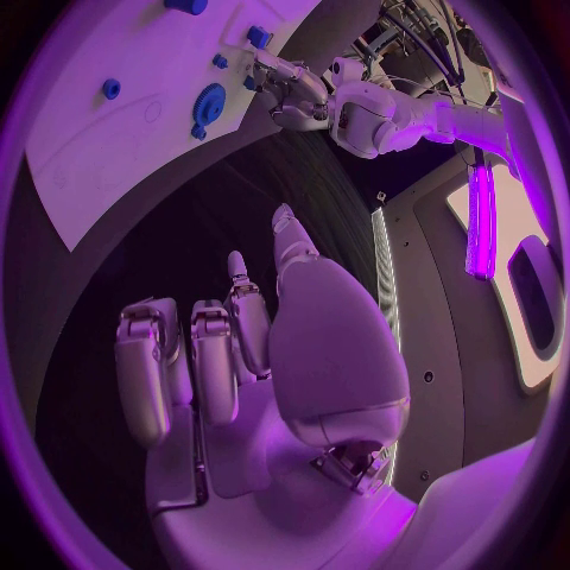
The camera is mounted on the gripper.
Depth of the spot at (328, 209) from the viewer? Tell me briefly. Estimated at 142 cm.
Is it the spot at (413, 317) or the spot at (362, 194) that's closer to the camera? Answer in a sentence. The nearer one is the spot at (413, 317).
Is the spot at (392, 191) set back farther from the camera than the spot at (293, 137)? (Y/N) Y
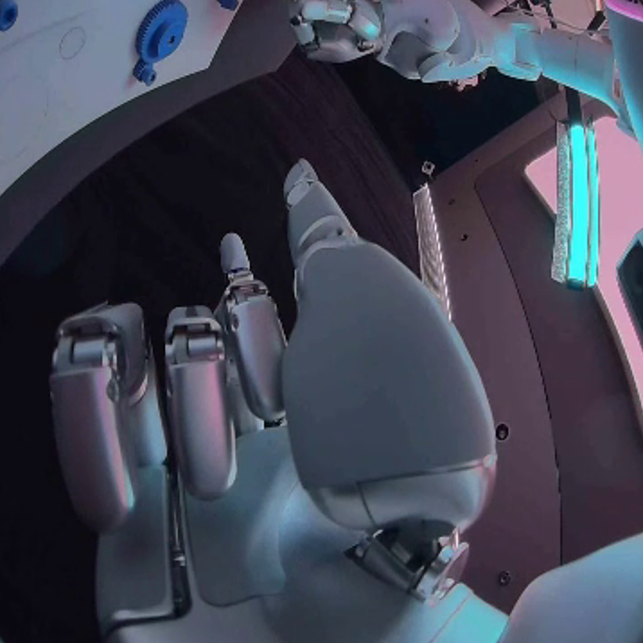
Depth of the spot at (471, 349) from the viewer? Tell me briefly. Estimated at 134 cm.
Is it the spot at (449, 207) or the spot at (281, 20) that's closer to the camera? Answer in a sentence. The nearer one is the spot at (281, 20).
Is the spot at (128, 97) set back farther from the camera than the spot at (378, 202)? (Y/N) N
